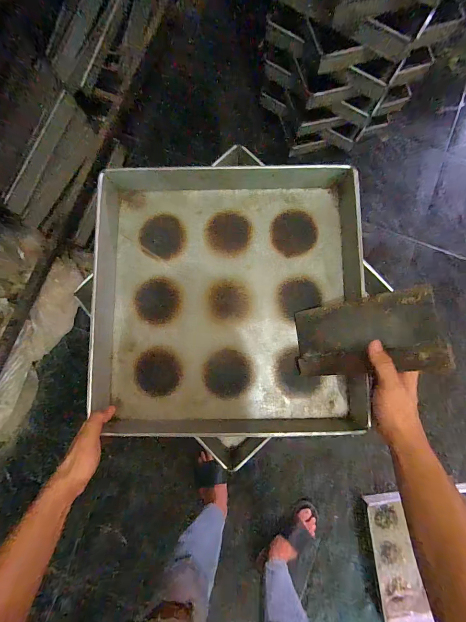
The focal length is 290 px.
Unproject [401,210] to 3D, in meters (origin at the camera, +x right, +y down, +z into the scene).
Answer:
(0.725, -0.431, 1.257)

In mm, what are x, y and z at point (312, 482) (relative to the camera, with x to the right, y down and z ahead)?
(294, 632, 1078)

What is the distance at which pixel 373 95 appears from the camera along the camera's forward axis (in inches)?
36.72

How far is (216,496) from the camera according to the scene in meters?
0.946

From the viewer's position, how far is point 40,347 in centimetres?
103.2

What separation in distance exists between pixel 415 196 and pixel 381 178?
155mm

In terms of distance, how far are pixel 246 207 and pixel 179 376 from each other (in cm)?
32.1

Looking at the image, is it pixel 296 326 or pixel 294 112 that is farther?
pixel 294 112

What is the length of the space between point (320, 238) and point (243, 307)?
18.4 cm

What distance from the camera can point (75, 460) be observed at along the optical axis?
387 mm

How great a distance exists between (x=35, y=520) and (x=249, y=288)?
41.8 centimetres

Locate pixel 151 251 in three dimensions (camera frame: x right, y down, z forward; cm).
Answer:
(-14.3, -10.4, 51.0)

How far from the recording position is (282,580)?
818mm

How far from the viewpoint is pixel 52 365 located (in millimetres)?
1081

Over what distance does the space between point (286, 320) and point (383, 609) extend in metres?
1.131

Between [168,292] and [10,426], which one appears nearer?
[168,292]

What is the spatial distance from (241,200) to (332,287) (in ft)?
0.727

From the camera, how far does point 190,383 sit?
50.4 centimetres

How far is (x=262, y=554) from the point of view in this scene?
3.179 ft

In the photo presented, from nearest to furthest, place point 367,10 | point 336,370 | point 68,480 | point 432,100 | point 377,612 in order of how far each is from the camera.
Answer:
point 68,480 < point 336,370 < point 367,10 < point 377,612 < point 432,100

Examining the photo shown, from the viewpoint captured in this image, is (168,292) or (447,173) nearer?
(168,292)

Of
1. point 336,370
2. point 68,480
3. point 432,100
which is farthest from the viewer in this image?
point 432,100

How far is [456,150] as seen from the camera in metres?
1.215
